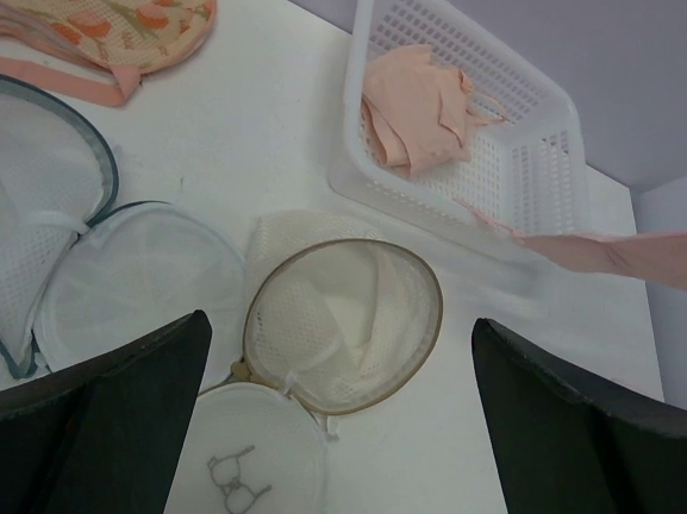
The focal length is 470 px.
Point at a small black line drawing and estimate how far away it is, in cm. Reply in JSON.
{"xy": [242, 499], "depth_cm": 37.0}
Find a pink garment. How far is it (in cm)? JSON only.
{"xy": [422, 119], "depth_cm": 52.7}
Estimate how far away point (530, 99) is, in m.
0.63
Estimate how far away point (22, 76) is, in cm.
36.3
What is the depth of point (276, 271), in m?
0.34
